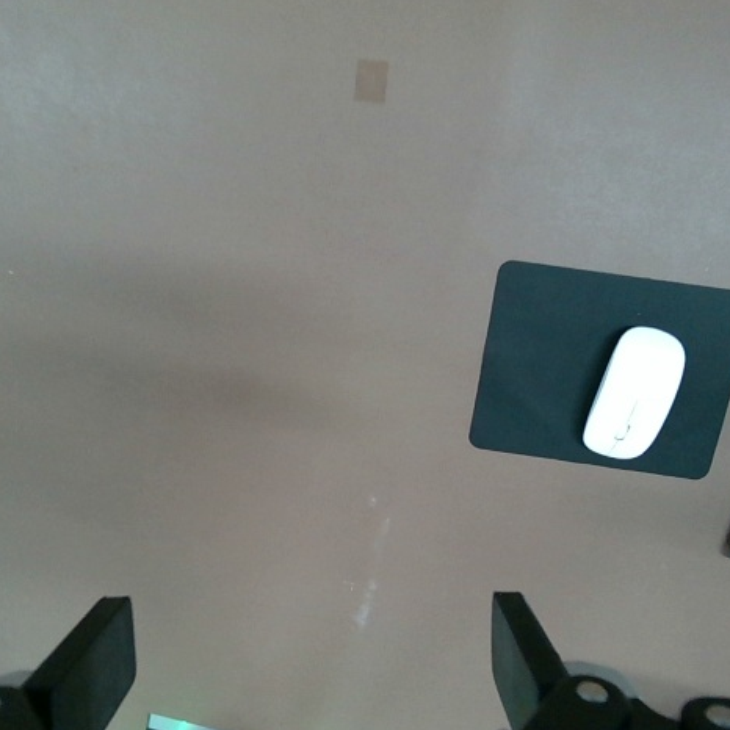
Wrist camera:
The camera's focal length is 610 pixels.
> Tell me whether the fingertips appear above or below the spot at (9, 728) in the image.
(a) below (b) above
(b) above
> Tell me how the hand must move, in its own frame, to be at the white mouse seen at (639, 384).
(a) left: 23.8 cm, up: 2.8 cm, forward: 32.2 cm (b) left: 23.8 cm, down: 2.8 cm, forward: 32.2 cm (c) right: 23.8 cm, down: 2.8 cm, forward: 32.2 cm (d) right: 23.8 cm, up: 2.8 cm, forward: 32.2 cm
(d) right: 23.8 cm, up: 2.8 cm, forward: 32.2 cm
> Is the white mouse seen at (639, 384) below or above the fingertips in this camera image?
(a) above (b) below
(a) above
